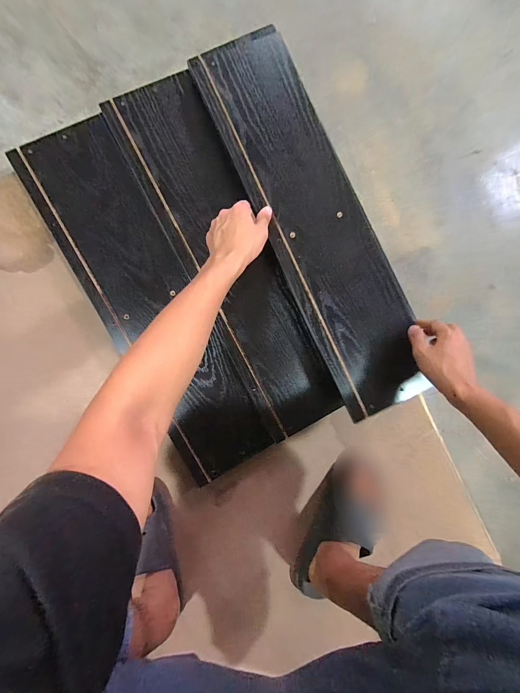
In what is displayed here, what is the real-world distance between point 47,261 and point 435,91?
984 mm

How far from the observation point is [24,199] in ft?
1.731

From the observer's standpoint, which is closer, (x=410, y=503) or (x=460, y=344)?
(x=460, y=344)

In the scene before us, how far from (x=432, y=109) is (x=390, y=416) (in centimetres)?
76.4

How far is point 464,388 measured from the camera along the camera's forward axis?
1.288 feet

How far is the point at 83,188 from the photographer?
20.33 inches

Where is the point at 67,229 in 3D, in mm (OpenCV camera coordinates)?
(-341, -207, 514)

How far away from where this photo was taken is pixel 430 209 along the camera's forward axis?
0.743 meters

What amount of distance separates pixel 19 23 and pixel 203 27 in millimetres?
405

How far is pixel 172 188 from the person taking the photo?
0.526 metres

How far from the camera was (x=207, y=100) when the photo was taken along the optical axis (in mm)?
508

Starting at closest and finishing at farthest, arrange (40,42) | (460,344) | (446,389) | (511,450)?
1. (511,450)
2. (446,389)
3. (460,344)
4. (40,42)

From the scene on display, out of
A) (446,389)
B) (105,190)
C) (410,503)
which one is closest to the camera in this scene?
(446,389)

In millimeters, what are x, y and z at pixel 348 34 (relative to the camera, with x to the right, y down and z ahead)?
(224, -787, 742)

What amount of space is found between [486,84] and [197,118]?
2.473ft

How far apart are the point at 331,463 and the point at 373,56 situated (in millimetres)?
991

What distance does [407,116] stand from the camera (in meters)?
0.731

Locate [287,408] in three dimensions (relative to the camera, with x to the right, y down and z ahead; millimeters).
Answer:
(53, 118, 552)

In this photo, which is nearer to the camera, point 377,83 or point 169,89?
point 169,89

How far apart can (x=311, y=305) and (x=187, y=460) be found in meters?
0.365

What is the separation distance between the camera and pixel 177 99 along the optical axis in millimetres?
529

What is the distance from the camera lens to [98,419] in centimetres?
22.8

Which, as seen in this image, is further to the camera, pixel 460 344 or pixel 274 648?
pixel 274 648
